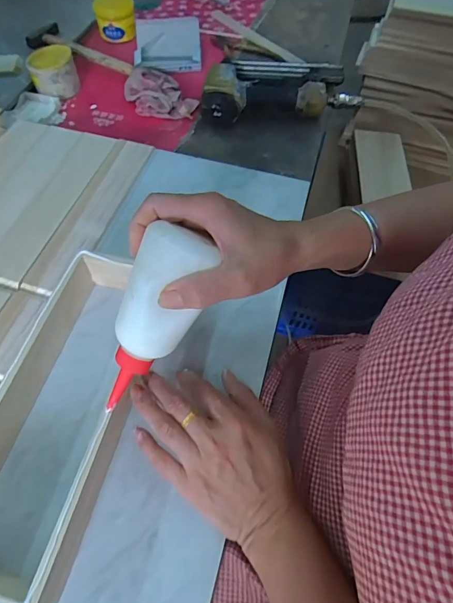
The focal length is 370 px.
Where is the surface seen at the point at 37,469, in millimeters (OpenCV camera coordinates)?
(-170, 150, 339)

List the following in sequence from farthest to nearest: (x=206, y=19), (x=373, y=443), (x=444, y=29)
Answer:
(x=206, y=19)
(x=444, y=29)
(x=373, y=443)

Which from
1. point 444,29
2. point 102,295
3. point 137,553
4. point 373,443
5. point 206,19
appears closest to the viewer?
point 373,443

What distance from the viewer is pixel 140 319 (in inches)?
10.48

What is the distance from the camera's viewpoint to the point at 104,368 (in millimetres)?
384

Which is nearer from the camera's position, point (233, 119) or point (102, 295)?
point (102, 295)

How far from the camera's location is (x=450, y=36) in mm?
705

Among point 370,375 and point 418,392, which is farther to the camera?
point 370,375

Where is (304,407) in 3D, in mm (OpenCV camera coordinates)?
(78, 106, 391)

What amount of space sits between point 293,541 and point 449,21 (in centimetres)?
89.4

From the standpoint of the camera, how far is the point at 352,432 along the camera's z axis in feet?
0.729

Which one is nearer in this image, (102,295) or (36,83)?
(102,295)

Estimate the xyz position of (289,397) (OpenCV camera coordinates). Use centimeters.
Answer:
(7.0, 10.7, 43.5)

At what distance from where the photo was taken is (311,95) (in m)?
0.555

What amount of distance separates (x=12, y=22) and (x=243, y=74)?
0.713 metres

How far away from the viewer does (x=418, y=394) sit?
17.7cm

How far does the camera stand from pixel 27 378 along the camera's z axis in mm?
368

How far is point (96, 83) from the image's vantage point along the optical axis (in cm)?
65.4

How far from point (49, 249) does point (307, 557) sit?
0.404m

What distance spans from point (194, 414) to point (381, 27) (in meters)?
0.843

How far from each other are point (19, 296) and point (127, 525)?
26.0cm

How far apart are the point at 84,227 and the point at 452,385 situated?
1.403 feet

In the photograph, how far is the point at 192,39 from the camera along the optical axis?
2.308ft
